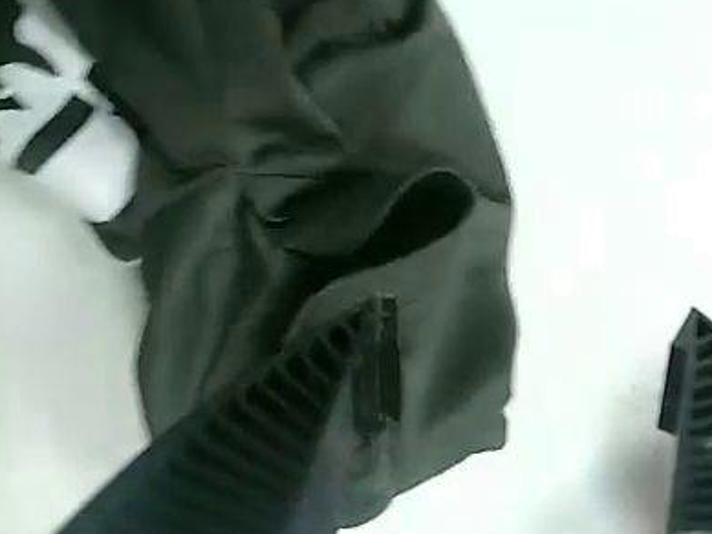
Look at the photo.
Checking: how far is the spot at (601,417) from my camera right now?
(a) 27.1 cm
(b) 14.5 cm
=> (a) 27.1 cm
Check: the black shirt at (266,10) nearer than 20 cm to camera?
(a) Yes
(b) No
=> (b) No
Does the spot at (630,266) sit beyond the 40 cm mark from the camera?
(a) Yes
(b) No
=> (b) No
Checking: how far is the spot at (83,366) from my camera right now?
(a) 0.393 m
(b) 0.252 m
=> (b) 0.252 m
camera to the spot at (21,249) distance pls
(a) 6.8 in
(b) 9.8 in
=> (b) 9.8 in
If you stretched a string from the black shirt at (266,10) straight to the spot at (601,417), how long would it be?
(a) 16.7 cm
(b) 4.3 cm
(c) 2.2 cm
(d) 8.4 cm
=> (a) 16.7 cm
